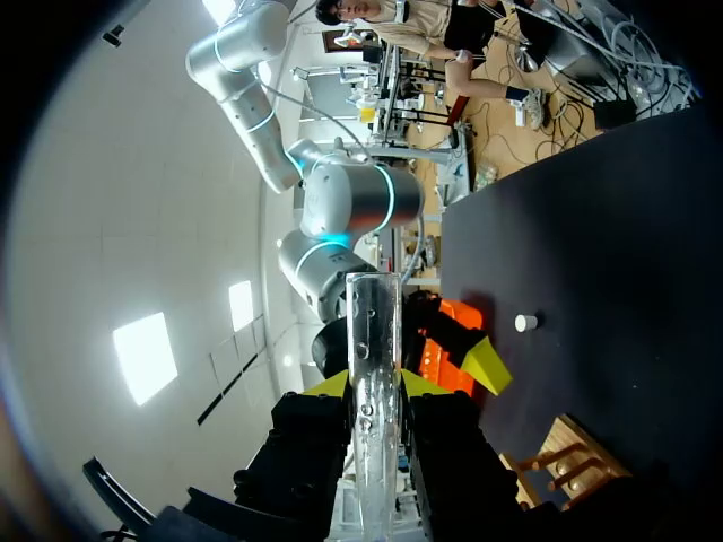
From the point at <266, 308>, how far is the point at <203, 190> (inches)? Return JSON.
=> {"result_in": 86.8}
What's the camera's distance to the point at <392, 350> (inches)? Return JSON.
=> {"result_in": 3.9}
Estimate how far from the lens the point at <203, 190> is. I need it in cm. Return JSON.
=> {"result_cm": 191.8}
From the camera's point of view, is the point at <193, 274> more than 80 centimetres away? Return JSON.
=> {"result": true}
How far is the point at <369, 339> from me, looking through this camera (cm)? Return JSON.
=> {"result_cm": 9.9}
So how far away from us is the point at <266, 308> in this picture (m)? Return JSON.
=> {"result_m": 3.622}
